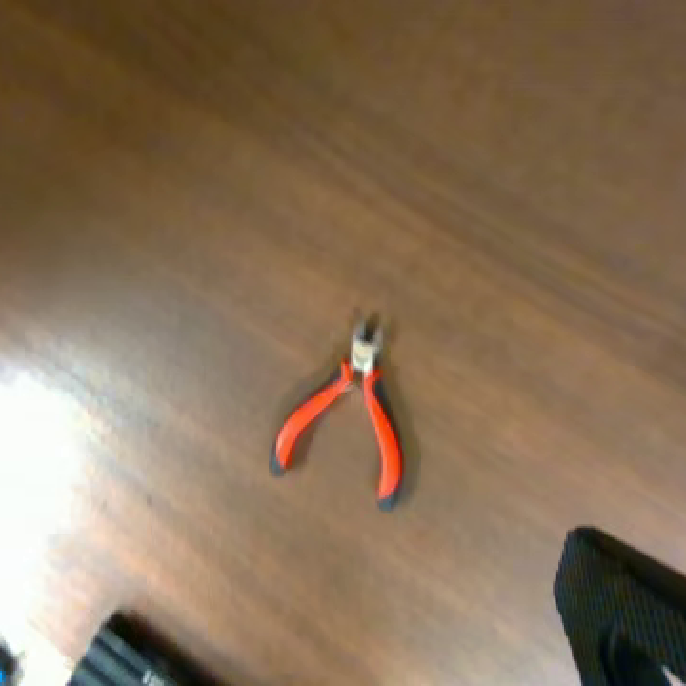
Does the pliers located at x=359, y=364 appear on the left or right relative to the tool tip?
Right.

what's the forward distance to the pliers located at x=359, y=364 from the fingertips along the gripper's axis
Approx. 24.0 cm.

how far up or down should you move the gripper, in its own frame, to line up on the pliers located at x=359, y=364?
9.3 cm down.

